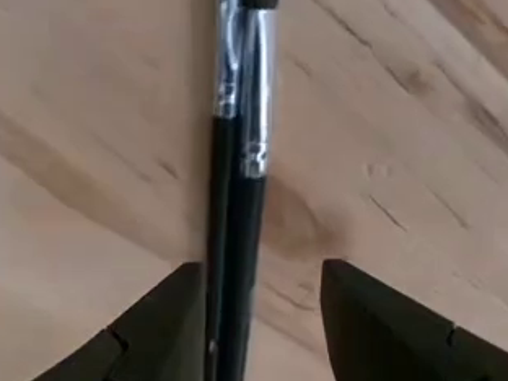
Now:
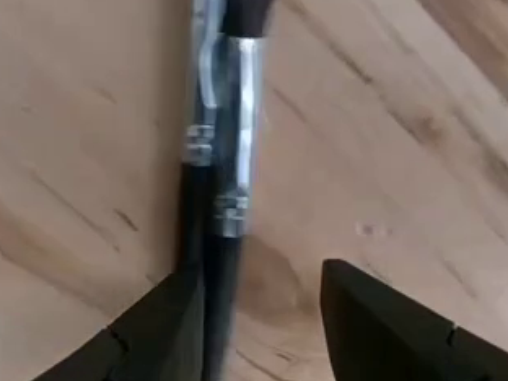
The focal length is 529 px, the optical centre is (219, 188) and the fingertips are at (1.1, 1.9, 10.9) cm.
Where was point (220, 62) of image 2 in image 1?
[241, 31]
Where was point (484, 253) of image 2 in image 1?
[472, 187]
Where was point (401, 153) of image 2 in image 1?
[395, 103]
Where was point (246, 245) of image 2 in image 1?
[268, 185]
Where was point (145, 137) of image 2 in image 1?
[181, 97]
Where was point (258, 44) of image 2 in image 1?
[270, 14]
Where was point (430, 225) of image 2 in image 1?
[424, 164]
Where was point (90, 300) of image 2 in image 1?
[138, 241]
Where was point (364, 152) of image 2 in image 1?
[364, 102]
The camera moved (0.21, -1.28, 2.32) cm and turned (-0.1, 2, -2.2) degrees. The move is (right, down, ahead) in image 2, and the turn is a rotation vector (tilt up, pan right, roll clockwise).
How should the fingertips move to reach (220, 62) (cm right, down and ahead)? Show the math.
In image 1: (241, 31)
Lens distortion: small
With the camera's turn undone = (241, 31) rotated by (0.1, -2, 2.2) degrees = (229, 31)
Disparity in y = 31 - 62 = -31 px
Pixels from centre = 31 - 188 = -157 px
Depth = (focal length · move down - pixels from centre · move ahead) / disparity = (529 · (-1.28) - (-157) · 2.32) / (-31) = (-677.12 - (-364.24)) / (-31) = -312.88 / (-31) = 10.1 cm
Right of the camera = (x - centre x) · depth / focal length = (220 - 219) · 10.1 / 529 = 0.0 cm
Down from the camera = (y - centre y) · depth / focal length = (62 - 188) · 10.1 / 529 = -2.4 cm
From the fingertips = (right, down, depth) - fingertips = (0.0, -2.4, 10.1) - (1.1, 1.9, 10.9) = (-1.1, -4.3, -0.8) cm
Between the fingers? no
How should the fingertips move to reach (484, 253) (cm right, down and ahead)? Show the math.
In image 1: (472, 187)
Lens distortion: small
With the camera's turn undone = (472, 187) rotated by (0.1, -2, 2.2) degrees = (450, 195)
Disparity in y = 195 - 253 = -58 px
Pixels from centre = 195 - 188 = 7 px
Depth = (focal length · move down - pixels from centre · move ahead) / disparity = (529 · (-1.28) - 7 · 2.32) / (-58) = (-677.12 - 16.24) / (-58) = -693.36 / (-58) = 12.0 cm
Right of the camera = (x - centre x) · depth / focal length = (484 - 219) · 12.0 / 529 = 6.0 cm
Down from the camera = (y - centre y) · depth / focal length = (253 - 188) · 12.0 / 529 = 1.5 cm
From the fingertips = (right, down, depth) - fingertips = (6.0, 1.5, 12.0) - (1.1, 1.9, 10.9) = (4.9, -0.4, 1.1) cm
Between the fingers? maybe
